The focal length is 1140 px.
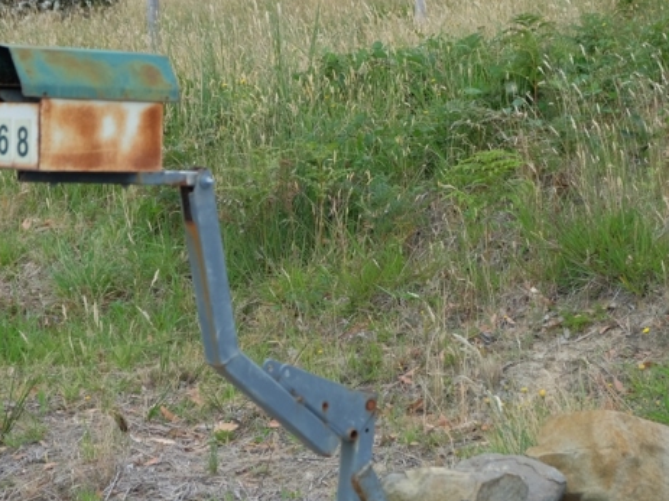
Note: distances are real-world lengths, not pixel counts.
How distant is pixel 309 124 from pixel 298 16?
3.29m

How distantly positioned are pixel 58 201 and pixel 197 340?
2441 millimetres

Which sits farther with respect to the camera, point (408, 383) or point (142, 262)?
point (142, 262)

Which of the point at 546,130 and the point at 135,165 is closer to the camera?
the point at 135,165

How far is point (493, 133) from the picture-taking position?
26.1ft

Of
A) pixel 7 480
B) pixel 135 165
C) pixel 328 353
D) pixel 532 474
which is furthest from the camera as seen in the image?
pixel 328 353

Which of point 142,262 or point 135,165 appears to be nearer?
point 135,165

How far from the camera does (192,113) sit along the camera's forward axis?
28.1ft

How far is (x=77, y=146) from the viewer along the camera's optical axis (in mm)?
2824

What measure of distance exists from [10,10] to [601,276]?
1197 centimetres

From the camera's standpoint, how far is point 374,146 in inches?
312

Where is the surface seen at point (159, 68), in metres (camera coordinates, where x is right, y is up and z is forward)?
(-0.46, 0.48, 2.98)

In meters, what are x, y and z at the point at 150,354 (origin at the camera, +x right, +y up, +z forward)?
(-1.07, -0.60, 6.58)

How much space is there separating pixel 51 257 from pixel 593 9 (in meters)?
4.90

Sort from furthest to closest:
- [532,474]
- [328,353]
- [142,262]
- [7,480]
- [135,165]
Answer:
[142,262] → [328,353] → [7,480] → [532,474] → [135,165]

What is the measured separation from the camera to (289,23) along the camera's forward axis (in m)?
10.6

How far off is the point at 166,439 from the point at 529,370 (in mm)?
1924

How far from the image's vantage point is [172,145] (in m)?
8.30

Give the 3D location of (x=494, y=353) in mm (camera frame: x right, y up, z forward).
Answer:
(871, -557, 6216)

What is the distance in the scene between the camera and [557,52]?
8.22 m

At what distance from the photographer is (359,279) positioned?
686 centimetres

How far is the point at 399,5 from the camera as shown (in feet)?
39.4

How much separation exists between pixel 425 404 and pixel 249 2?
826 centimetres
